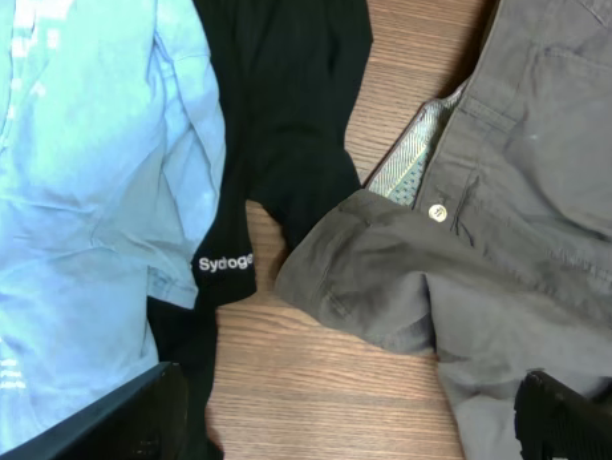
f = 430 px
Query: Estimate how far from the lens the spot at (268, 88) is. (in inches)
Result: 13.2
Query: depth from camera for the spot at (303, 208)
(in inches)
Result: 13.5
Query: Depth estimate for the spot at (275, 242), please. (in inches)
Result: 14.3
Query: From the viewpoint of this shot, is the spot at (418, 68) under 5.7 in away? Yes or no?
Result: No
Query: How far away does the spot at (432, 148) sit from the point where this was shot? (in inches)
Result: 14.2
